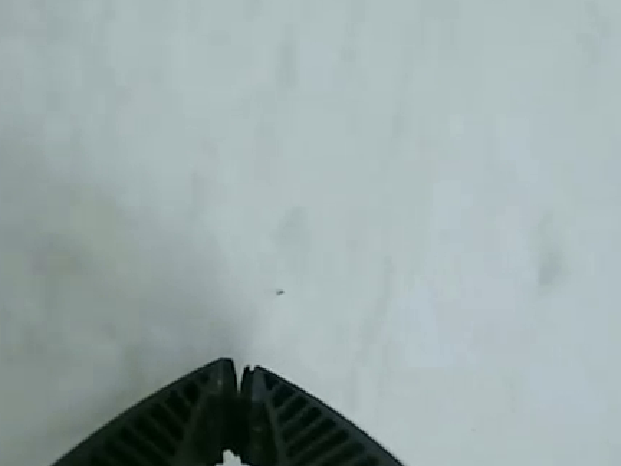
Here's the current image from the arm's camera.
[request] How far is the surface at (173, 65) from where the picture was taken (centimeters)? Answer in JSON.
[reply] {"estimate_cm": 13.4}
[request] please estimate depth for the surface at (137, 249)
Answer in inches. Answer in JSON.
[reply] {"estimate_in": 5.3}
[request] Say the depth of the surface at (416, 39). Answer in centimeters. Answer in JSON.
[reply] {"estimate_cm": 15.4}
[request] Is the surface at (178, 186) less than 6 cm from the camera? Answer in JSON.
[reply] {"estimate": false}
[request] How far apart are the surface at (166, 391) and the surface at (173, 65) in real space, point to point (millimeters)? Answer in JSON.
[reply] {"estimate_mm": 66}
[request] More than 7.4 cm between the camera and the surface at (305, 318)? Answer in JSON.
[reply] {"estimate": true}
